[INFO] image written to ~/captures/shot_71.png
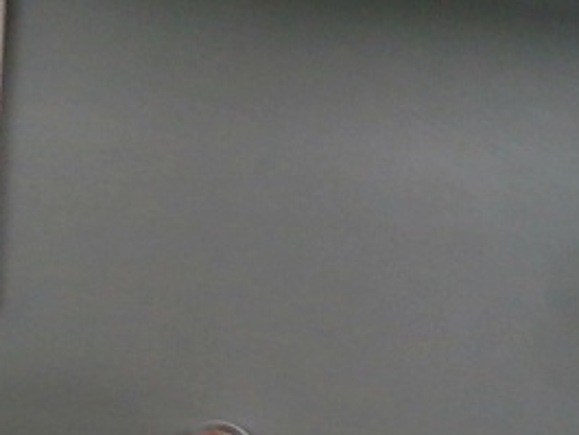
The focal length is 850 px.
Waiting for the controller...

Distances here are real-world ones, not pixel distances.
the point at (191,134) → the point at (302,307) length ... 147 mm
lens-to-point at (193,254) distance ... 604 mm
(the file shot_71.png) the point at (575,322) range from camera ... 611 mm
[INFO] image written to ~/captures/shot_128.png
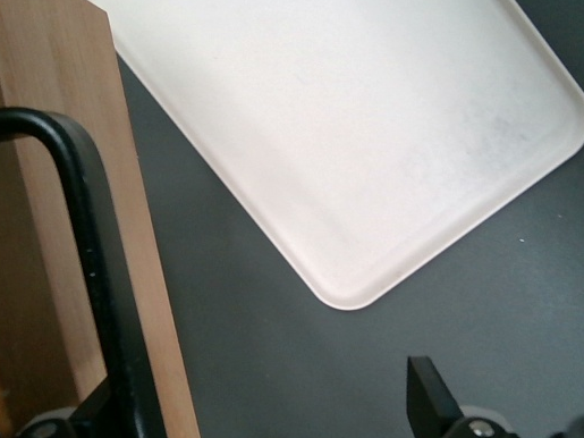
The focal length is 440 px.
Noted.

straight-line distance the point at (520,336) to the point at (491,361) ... 34 mm
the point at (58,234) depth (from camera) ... 150 mm
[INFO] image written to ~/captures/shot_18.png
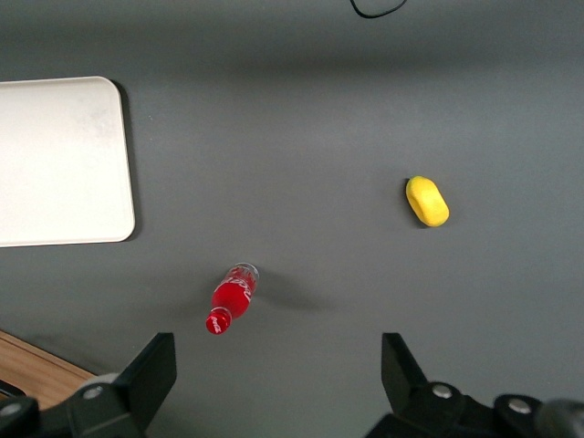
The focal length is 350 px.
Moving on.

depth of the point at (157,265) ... 609 mm
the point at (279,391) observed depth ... 638 mm
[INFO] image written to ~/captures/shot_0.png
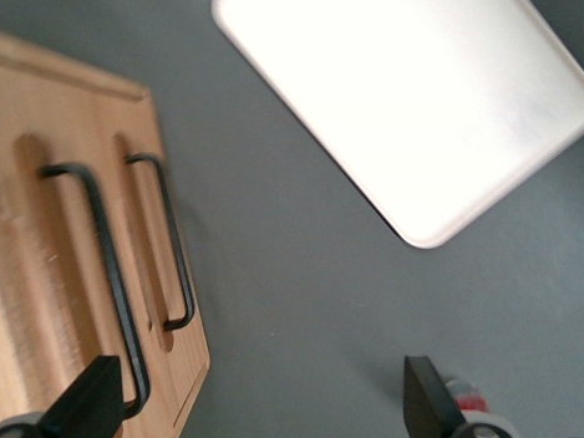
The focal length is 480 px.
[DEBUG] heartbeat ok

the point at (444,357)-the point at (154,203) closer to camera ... the point at (154,203)
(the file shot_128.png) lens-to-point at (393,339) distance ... 395 mm
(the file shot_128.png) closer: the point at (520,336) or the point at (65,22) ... the point at (65,22)
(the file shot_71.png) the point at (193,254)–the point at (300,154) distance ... 105 mm
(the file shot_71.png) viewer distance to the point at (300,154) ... 602 mm
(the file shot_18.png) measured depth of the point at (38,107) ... 574 mm
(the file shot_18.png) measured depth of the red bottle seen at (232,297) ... 472 mm
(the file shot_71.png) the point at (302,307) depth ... 607 mm
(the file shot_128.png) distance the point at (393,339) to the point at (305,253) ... 113 mm
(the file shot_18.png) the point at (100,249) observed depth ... 607 mm
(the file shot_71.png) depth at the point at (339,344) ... 608 mm
